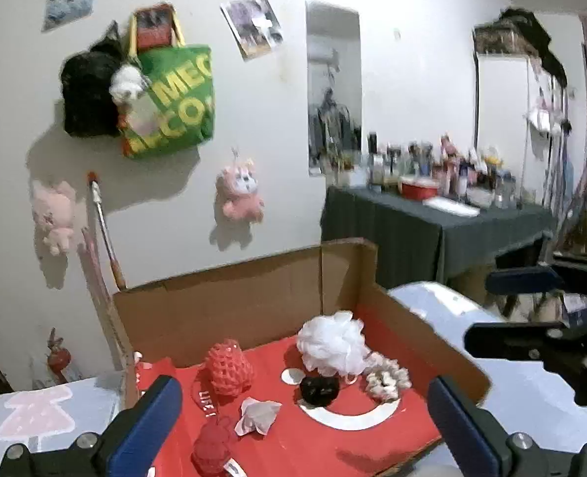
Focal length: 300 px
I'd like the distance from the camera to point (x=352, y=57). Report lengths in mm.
1257 mm
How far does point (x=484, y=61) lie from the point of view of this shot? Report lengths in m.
1.508 m
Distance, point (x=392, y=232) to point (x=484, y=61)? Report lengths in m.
1.615 m
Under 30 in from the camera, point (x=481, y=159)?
no
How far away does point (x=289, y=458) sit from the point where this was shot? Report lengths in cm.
24.5 cm
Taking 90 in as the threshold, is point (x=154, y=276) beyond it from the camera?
no
